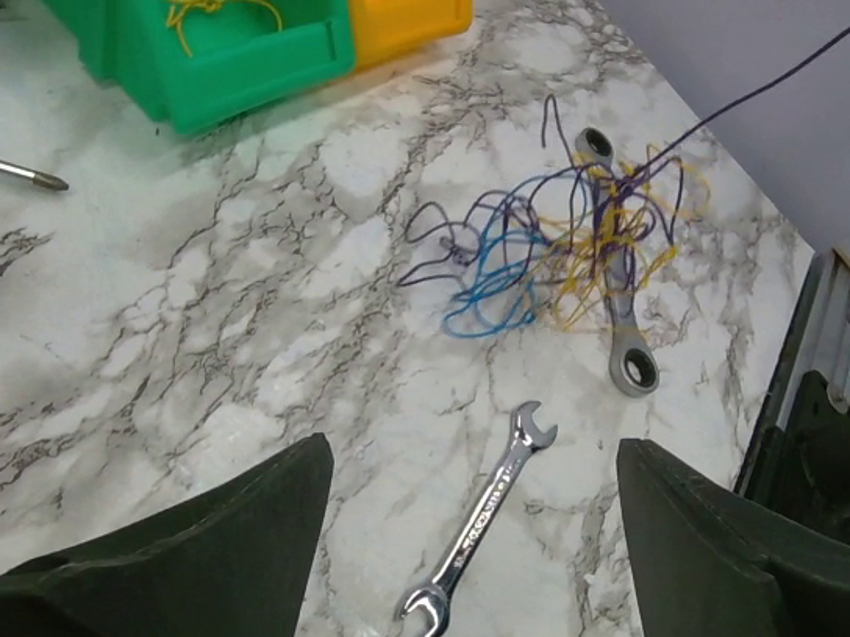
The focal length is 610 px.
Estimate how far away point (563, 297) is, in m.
0.416
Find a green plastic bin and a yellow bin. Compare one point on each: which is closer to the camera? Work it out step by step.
Green plastic bin: pixel (247, 63), depth ≈ 29.8 cm
Yellow bin: pixel (394, 27), depth ≈ 36.9 cm
Compare the depths: 29.8 < 36.9
Closer to the camera: green plastic bin
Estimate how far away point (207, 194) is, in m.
0.305
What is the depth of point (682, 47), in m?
0.613
